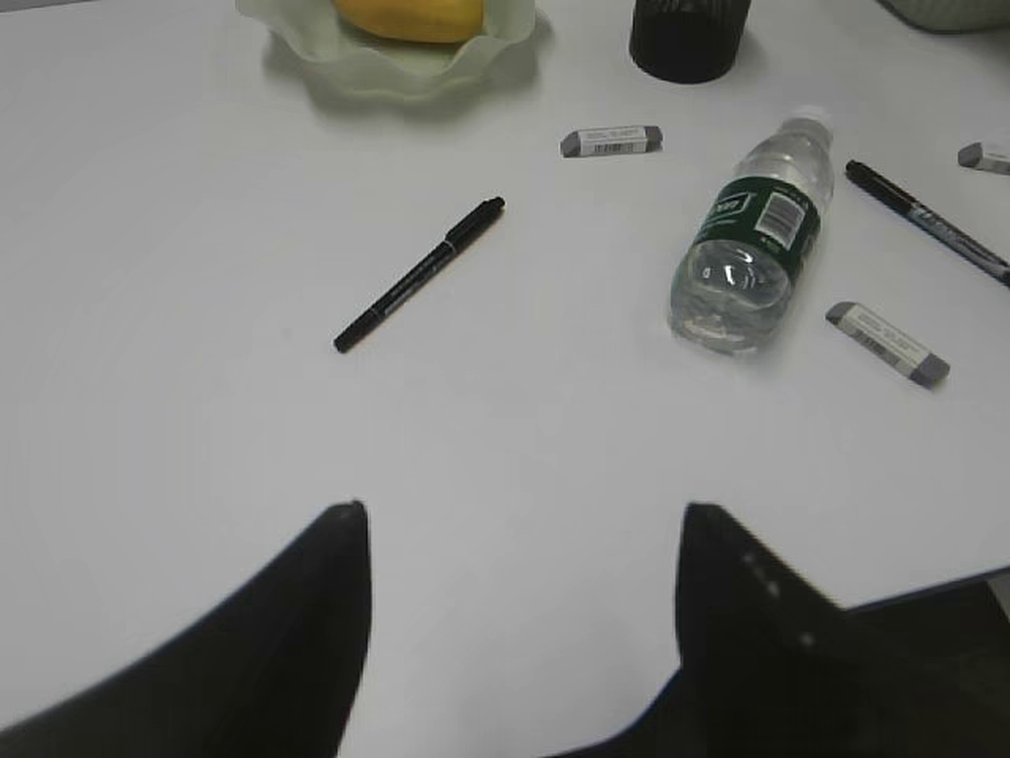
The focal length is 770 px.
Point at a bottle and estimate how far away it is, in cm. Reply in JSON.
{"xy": [734, 283], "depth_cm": 39.0}
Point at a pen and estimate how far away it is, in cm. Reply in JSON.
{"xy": [482, 217], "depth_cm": 46.8}
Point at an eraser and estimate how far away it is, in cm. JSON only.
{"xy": [886, 340], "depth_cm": 41.8}
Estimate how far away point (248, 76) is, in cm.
55.9
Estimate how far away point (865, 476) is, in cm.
38.3
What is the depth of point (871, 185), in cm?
49.0
